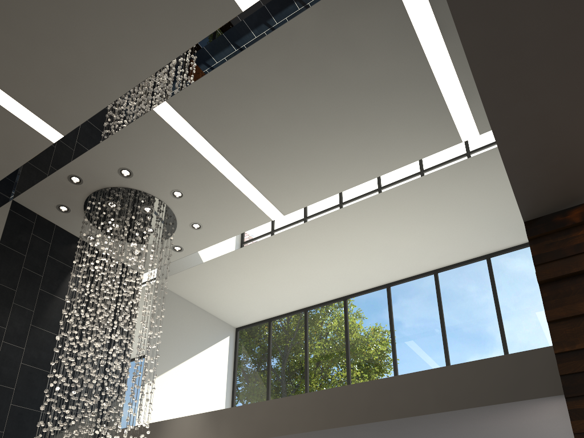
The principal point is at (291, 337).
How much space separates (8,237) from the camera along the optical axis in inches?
263

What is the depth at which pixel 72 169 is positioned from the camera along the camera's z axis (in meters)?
6.32

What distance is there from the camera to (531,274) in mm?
7521

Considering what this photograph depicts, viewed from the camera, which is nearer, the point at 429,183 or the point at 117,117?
the point at 117,117

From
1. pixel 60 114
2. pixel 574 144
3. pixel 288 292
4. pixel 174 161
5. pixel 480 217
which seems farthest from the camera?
pixel 288 292

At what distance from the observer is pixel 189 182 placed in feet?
21.4

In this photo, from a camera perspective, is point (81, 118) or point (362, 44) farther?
point (81, 118)

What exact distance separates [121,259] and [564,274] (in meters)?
5.84

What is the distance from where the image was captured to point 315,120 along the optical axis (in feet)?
18.3

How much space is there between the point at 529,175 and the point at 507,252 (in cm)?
641

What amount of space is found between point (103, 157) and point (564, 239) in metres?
5.62

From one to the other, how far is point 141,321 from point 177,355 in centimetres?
274

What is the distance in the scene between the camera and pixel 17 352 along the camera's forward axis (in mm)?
6426

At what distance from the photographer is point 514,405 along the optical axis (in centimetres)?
491

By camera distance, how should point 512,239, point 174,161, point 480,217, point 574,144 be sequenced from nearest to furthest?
point 574,144, point 174,161, point 480,217, point 512,239

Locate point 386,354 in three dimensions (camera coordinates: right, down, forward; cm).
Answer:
(161, 30, 841)

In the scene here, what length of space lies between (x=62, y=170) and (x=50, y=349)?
2.41 metres

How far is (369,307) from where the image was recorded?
893 centimetres

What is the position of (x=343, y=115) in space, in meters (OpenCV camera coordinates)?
(0.57, -2.49, 5.53)

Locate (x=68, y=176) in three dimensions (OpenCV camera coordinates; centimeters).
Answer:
(-292, -210, 643)

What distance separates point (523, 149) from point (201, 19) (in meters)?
3.89

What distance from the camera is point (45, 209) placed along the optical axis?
277 inches

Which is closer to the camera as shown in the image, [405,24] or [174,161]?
[405,24]
